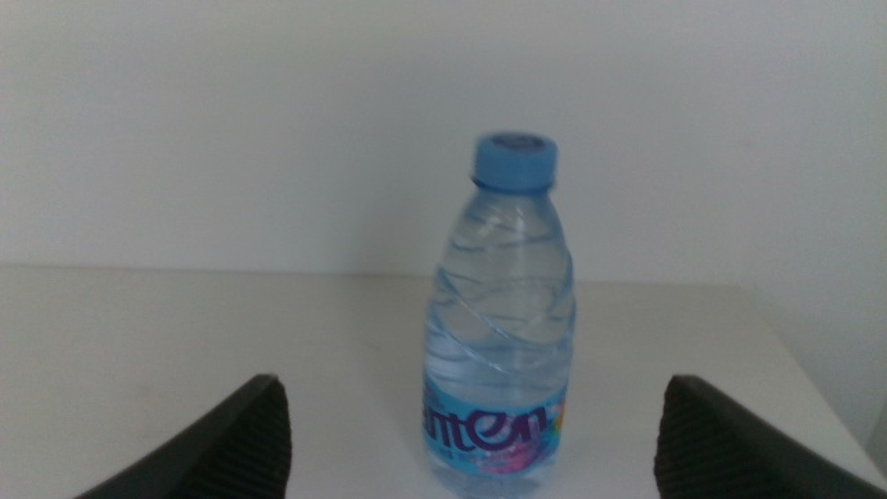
Looking down the gripper's axis, the fingertips are behind the bottle by 122 mm.
